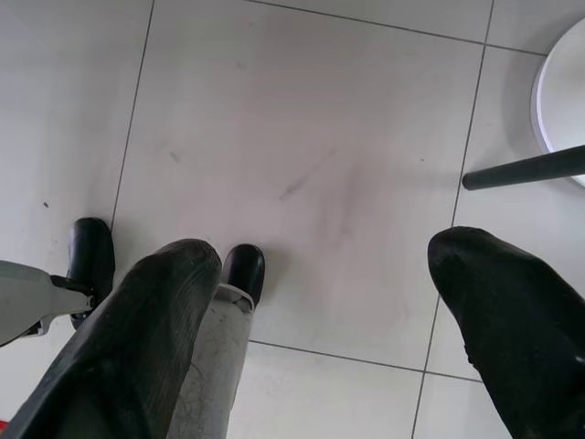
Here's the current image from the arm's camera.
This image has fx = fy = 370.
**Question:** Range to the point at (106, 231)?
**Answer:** 25.1in

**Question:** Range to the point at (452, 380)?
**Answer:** 25.3in

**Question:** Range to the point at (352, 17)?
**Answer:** 25.4in

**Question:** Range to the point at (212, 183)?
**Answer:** 25.1in

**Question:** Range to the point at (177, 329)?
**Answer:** 2.9in

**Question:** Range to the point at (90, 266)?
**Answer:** 23.8in

